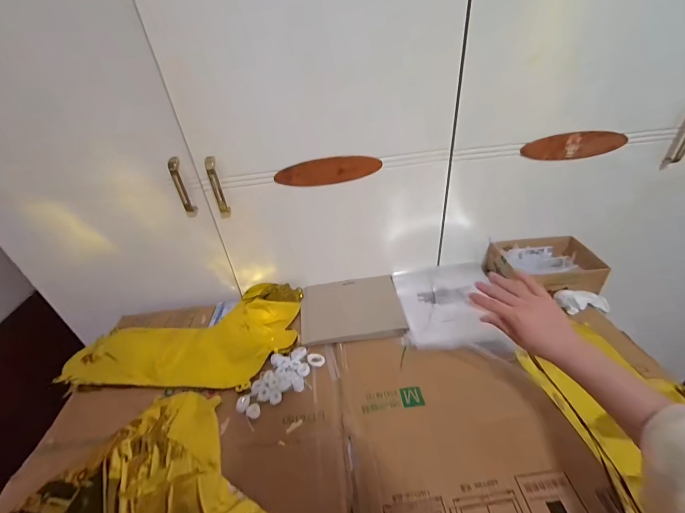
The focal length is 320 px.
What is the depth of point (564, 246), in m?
0.644
